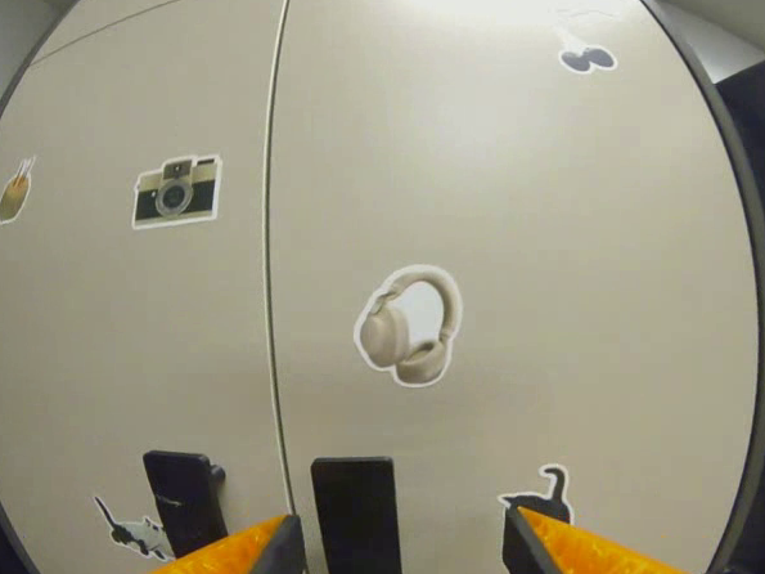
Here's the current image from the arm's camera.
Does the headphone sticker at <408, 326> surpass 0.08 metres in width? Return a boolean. False
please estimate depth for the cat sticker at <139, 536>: 0.176 metres.
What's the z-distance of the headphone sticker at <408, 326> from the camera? 0.167 metres.
